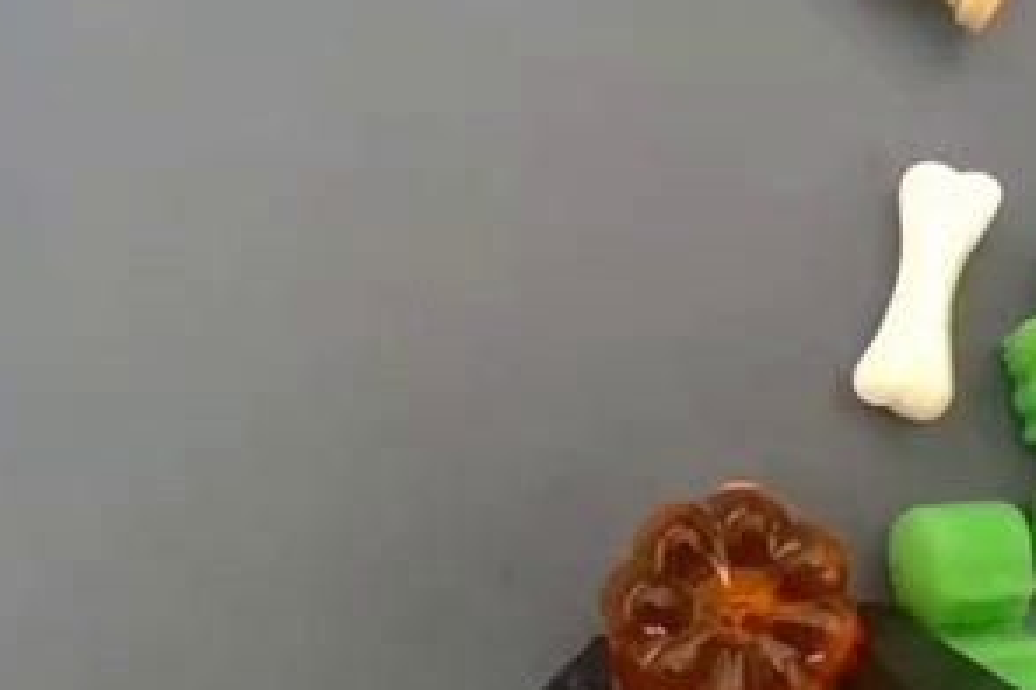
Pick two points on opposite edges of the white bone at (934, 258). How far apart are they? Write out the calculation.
True size: about 2.4 cm
Edge pixels: (897, 412), (955, 174)
Apparent size = sqrt((955 - 897)^2 + (412 - 174)^2) = 245 px
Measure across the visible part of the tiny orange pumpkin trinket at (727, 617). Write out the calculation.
True size: about 2.1 cm
Edge pixels: (627, 555), (835, 684)
Apparent size = sqrt((835 - 627)^2 + (684 - 555)^2) = 245 px
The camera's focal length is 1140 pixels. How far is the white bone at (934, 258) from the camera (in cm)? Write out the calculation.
Depth = focal length * true size / apparent size = 1140 * 2.4 / 245 = 11.2 cm
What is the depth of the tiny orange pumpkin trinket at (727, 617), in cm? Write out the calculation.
Depth = focal length * true size / apparent size = 1140 * 2.1 / 245 = 9.8 cm
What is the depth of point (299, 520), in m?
0.107
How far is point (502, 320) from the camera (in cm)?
11.0
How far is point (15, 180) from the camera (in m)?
0.108
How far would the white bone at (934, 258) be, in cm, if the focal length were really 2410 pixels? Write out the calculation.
Depth = focal length * true size / apparent size = 2410 * 2.4 / 245 = 23.6 cm
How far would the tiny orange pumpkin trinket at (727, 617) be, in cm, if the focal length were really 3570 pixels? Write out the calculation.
Depth = focal length * true size / apparent size = 3570 * 2.1 / 245 = 30.6 cm
